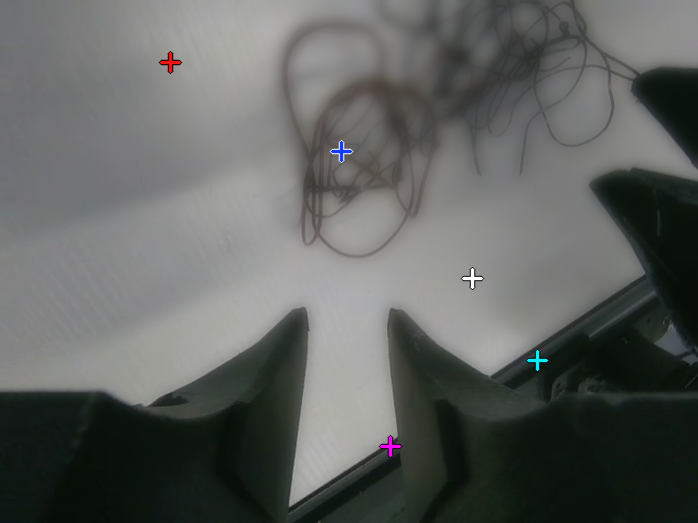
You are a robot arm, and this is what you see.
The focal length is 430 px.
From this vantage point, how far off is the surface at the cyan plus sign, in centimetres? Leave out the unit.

40.9

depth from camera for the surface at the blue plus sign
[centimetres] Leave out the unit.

20.8

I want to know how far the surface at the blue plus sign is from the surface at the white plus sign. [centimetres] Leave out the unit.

14.9

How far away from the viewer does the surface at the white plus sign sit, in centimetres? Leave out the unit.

30.7

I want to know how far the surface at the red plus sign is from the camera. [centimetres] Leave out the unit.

15.9

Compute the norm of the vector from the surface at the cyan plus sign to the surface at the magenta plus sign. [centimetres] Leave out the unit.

16.6

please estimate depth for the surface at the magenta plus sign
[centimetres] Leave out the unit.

35.8

